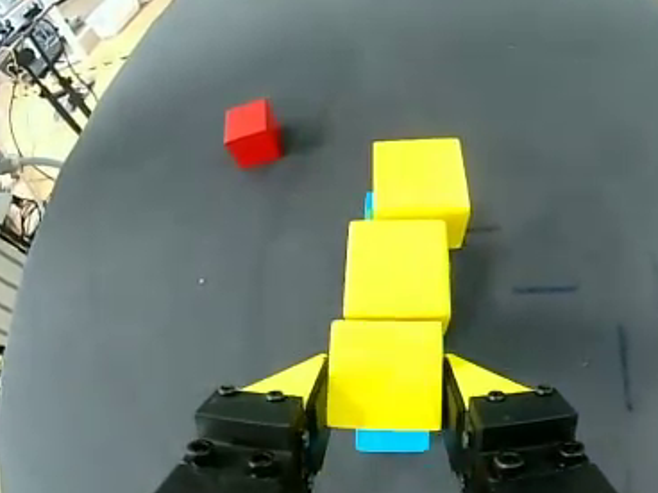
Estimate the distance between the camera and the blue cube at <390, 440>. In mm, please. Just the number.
137
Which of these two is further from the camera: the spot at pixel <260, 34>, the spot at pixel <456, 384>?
spot at pixel <260, 34>
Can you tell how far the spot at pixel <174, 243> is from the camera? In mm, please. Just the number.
239
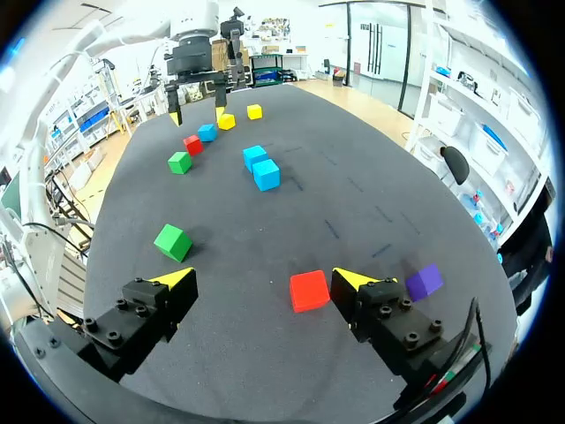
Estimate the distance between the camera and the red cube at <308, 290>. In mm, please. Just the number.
145
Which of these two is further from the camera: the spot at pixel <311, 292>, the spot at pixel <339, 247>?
spot at pixel <339, 247>
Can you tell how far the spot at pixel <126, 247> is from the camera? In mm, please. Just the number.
212
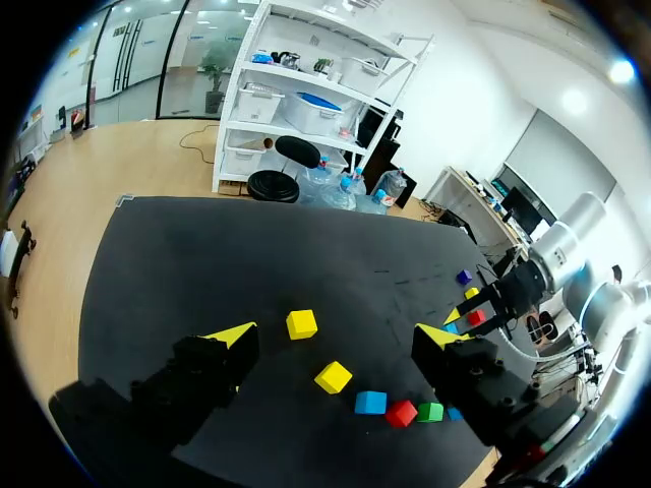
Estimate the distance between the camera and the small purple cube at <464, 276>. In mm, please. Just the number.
525
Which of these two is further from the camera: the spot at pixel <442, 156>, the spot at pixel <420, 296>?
spot at pixel <442, 156>
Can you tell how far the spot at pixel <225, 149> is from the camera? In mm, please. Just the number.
1240
